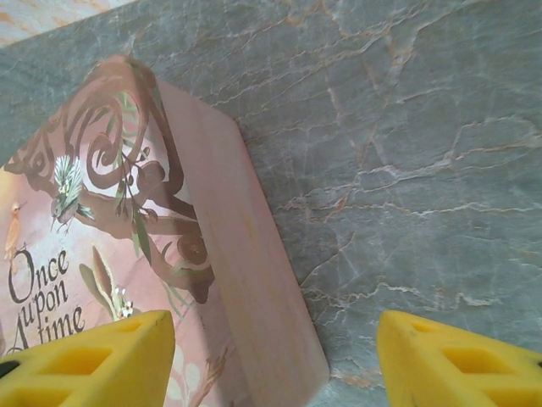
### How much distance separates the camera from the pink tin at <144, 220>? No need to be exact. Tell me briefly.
Around 125 millimetres.

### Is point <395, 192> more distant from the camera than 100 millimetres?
Yes

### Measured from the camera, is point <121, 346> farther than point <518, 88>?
No

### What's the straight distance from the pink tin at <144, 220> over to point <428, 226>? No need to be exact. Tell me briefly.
126 millimetres or so.

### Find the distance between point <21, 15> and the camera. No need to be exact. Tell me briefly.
Around 365 millimetres.

